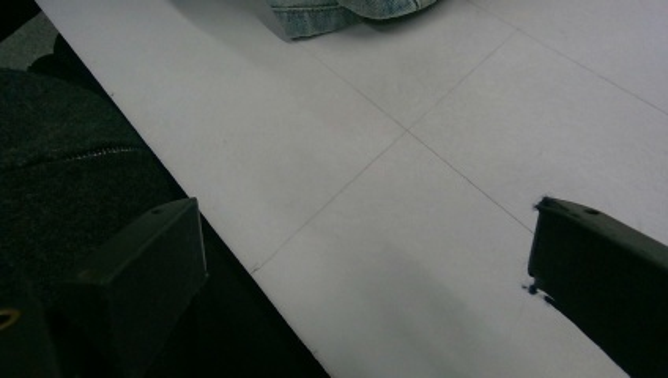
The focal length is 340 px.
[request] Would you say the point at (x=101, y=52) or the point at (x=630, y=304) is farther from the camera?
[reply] the point at (x=101, y=52)
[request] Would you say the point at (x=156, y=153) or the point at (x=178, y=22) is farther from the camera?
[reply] the point at (x=178, y=22)
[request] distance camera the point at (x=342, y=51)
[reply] about 0.210 m
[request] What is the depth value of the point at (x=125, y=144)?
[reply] about 0.201 m
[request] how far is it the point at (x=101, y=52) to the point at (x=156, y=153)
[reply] about 0.099 m
